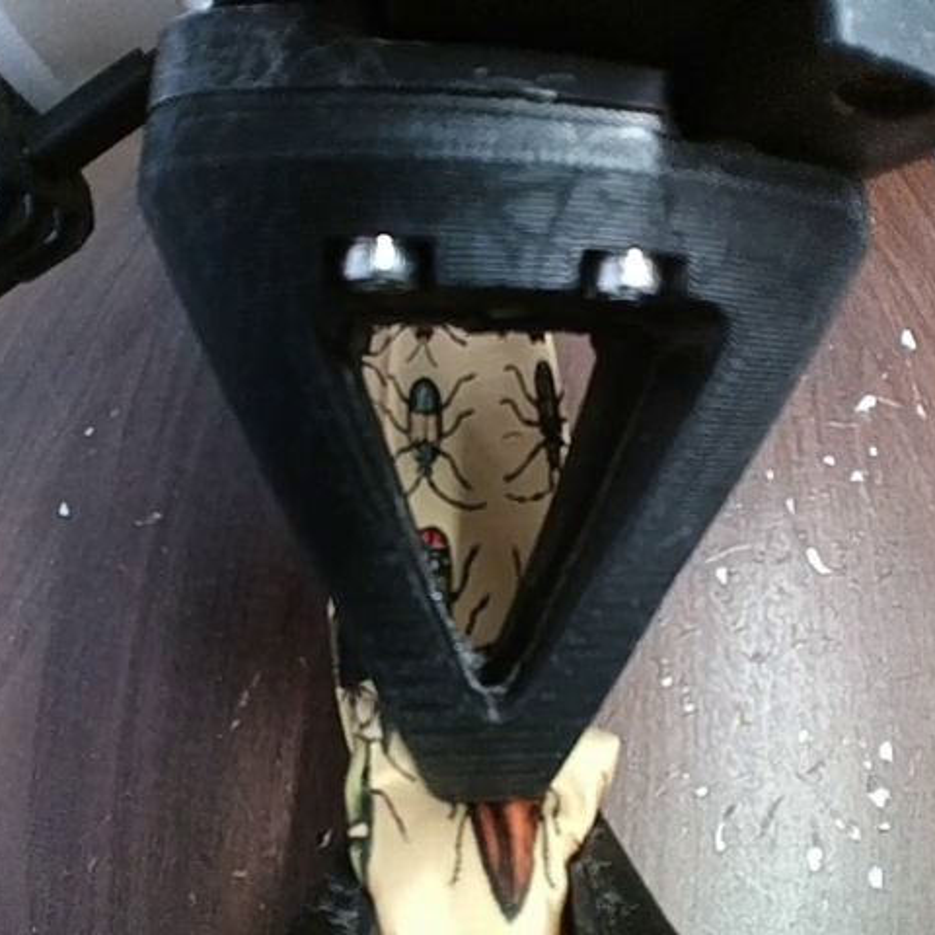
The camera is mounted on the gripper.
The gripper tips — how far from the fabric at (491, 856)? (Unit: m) 0.02
